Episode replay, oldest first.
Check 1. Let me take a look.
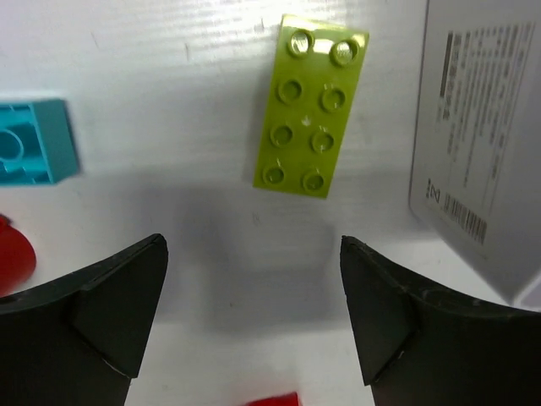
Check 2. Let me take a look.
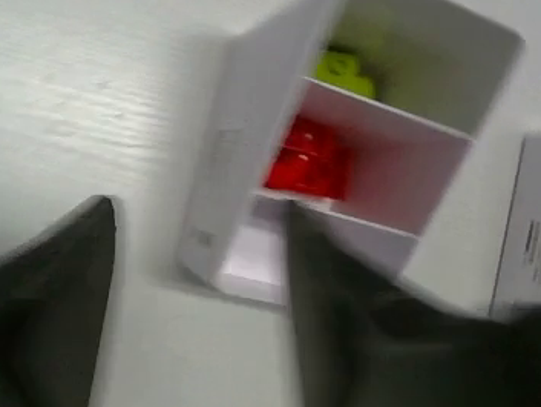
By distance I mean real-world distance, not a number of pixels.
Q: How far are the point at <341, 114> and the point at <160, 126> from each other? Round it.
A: 4 inches
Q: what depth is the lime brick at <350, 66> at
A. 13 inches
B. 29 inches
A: A
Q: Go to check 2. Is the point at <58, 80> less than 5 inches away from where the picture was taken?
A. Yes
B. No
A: B
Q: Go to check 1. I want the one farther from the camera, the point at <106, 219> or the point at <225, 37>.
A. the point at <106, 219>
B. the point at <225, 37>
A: A
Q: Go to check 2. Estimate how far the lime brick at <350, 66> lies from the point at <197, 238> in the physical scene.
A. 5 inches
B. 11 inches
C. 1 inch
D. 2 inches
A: A
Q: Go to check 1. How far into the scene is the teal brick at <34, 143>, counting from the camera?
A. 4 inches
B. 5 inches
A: B
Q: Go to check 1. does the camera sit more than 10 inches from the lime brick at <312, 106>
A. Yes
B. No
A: B
